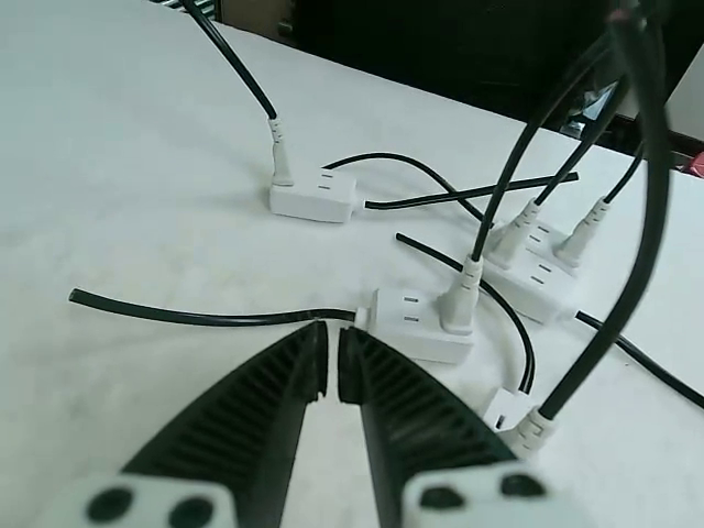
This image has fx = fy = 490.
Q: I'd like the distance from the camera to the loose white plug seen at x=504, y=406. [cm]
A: 21.6 cm
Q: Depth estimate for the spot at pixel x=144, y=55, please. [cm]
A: 39.6 cm
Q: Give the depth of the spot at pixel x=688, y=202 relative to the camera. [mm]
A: 371 mm
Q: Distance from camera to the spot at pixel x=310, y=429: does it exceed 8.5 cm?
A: yes
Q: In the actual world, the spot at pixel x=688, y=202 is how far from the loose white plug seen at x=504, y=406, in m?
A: 0.261 m
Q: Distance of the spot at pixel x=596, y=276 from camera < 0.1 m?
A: no
